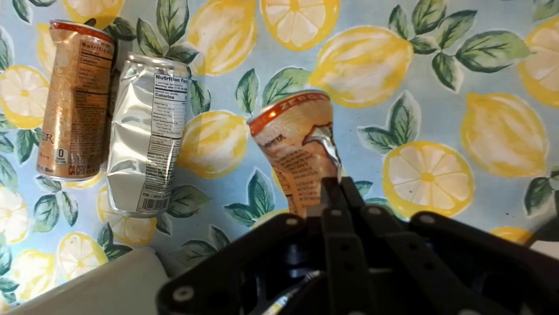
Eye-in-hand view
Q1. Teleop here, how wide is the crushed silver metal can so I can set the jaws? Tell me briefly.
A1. 6.5 centimeters wide.

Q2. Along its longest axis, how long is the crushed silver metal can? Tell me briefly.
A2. 15.3 centimeters end to end.

